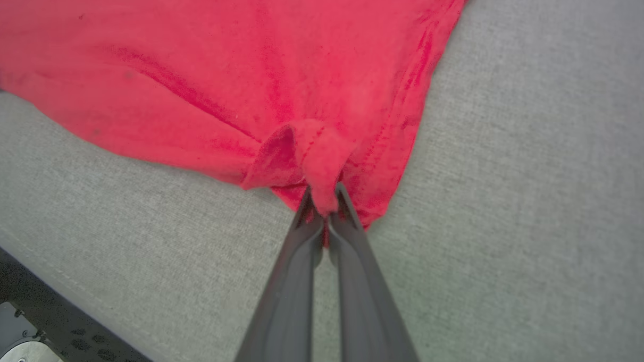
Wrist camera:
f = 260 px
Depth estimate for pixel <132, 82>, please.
137mm
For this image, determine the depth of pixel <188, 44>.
147mm
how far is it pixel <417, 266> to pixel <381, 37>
125mm
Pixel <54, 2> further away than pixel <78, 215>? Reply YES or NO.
YES
